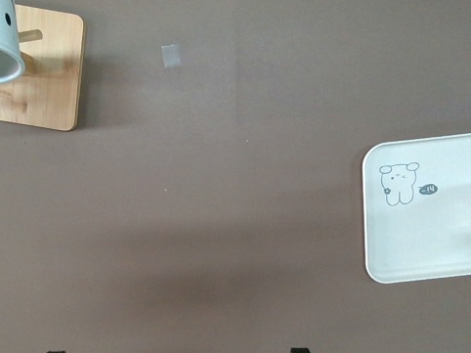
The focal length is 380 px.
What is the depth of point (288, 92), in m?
0.548
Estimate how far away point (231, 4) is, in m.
0.526
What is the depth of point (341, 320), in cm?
61.2
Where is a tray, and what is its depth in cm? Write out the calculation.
Location: (427, 233)
Edges: (433, 138), (448, 276)
Apparent span = √((448 - 433)² + (276 - 138)²) = 139 px
Actual span ≈ 21.9 cm
Depth = focal length × actual span / apparent span = 380 × 21.9 / 139 = 59.9 cm
